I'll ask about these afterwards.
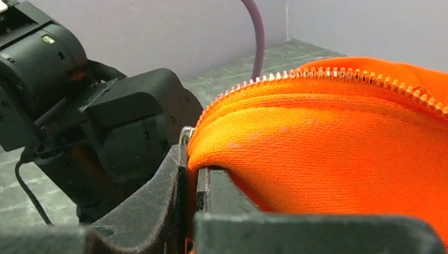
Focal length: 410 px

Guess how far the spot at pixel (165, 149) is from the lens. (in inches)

9.9 inches.

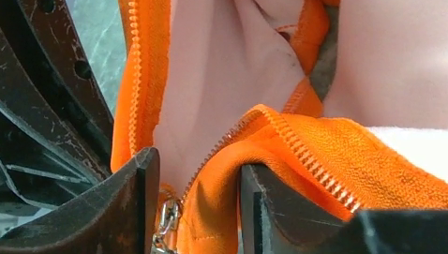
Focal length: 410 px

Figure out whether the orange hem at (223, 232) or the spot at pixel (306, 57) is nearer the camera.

The orange hem at (223, 232).

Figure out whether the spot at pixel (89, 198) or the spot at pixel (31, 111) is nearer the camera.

The spot at pixel (89, 198).

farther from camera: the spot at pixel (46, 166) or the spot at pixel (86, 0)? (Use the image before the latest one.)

The spot at pixel (86, 0).

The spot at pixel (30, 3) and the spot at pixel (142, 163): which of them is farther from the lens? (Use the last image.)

The spot at pixel (30, 3).

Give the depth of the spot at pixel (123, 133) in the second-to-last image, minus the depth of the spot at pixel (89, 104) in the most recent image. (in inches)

3.0 inches.

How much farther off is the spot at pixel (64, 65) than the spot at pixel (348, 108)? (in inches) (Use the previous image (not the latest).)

5.4 inches.

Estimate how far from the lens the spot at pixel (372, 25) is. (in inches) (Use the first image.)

30.3 inches.

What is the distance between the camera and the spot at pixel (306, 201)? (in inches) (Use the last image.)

3.7 inches.

